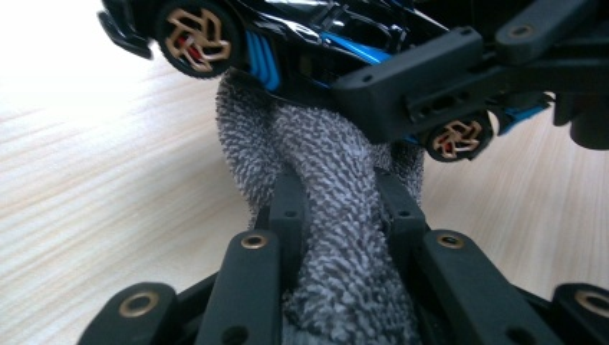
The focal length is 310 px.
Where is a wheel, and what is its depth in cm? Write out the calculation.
Pixel: (200, 39)
Endpoints: (157, 39), (240, 39)
Size in pixels = 240 − 157 = 83 px
Real size ≈ 2.2 cm
Depth = focal length × real size ÷ size in pixels = 310 × 2.2 ÷ 83 = 8.2 cm
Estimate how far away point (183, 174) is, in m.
0.161
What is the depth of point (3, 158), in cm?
14.1
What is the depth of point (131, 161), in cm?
15.8
